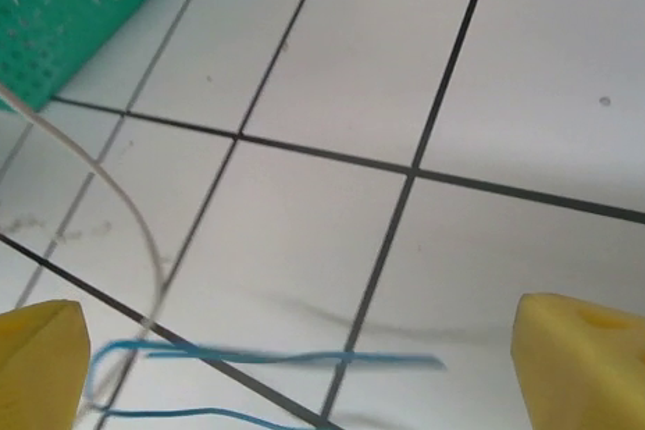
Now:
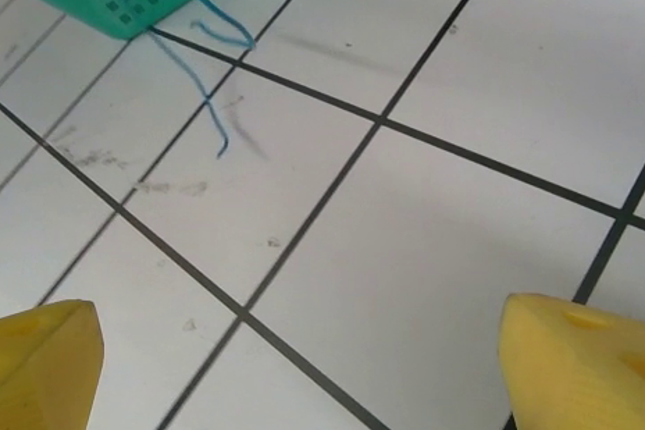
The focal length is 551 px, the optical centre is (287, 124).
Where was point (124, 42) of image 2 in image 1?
[32, 116]
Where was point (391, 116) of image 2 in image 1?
[245, 130]
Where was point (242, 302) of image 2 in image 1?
[147, 314]
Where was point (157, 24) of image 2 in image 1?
[58, 93]
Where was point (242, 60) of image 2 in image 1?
[129, 109]
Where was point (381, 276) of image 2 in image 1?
[247, 264]
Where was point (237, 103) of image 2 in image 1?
[128, 148]
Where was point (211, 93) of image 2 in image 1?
[107, 145]
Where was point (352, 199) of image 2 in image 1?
[221, 208]
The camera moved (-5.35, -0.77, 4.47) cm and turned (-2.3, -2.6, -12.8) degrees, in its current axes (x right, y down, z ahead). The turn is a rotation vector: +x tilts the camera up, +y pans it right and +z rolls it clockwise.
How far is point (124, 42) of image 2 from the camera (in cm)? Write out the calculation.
Same point in image 1: (32, 116)
Lens distortion: small
Without the rotation = (32, 116) rotated by (2.3, 2.6, 12.8) degrees = (71, 42)
Disparity in x = 71 - 124 = -53 px
Pixels from centre = 71 - 287 = -216 px
Depth = (focal length * move right - pixels from centre * move ahead) / disparity = (551 * (-5.35) - (-216) * 4.47) / (-53) = (-2947.85 - (-965.52)) / (-53) = -1982.33 / (-53) = 37.4 cm
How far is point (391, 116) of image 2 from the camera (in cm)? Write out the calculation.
Same point in image 1: (245, 130)
Lens distortion: small
Without the rotation = (245, 130) rotated by (2.3, 2.6, 12.8) degrees = (272, 101)
Disparity in x = 272 - 391 = -119 px
Pixels from centre = 272 - 287 = -15 px
Depth = (focal length * move right - pixels from centre * move ahead) / disparity = (551 * (-5.35) - (-15) * 4.47) / (-119) = (-2947.85 - (-67.05)) / (-119) = -2880.8 / (-119) = 24.2 cm
